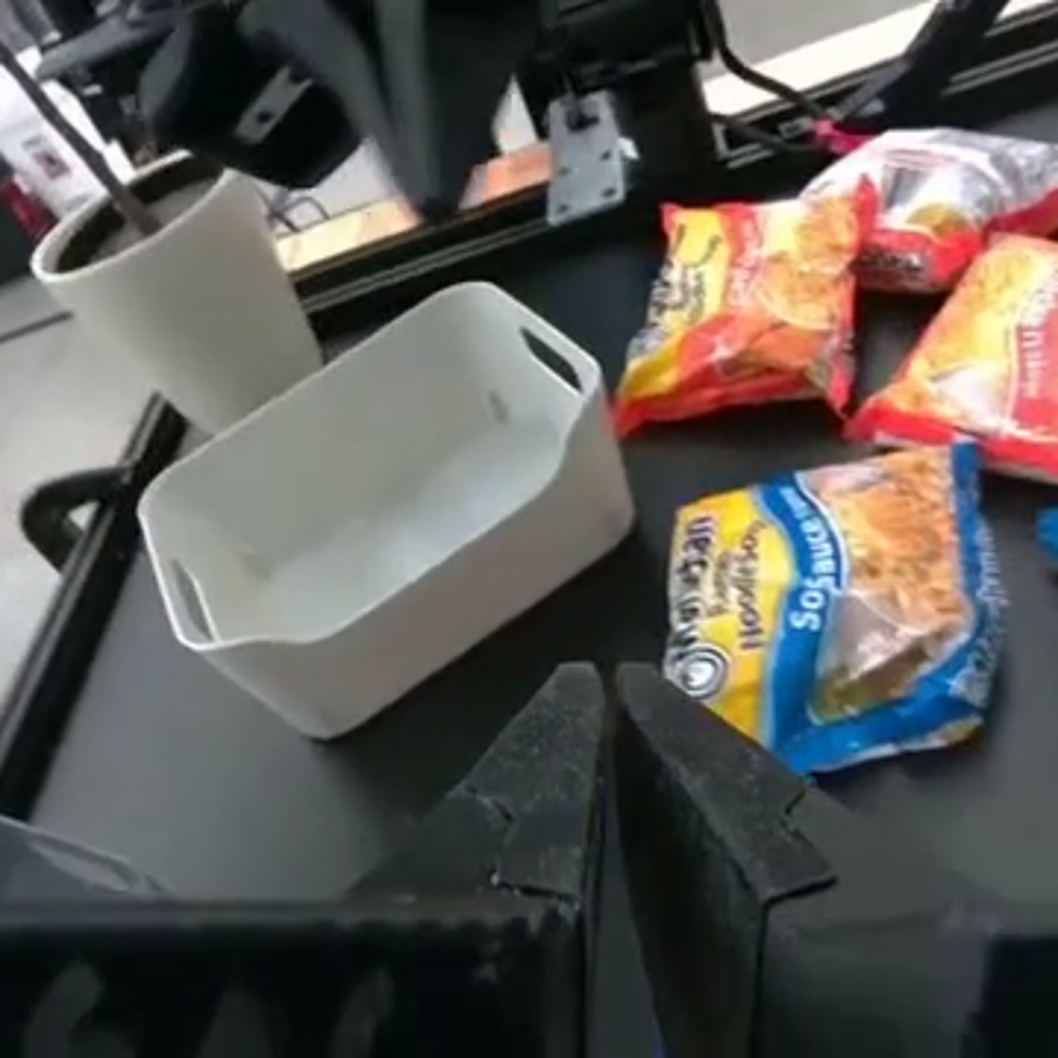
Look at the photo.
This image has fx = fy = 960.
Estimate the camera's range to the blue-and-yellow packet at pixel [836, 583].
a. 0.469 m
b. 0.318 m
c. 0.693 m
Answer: b
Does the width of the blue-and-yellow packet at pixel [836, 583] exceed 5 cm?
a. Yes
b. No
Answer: a
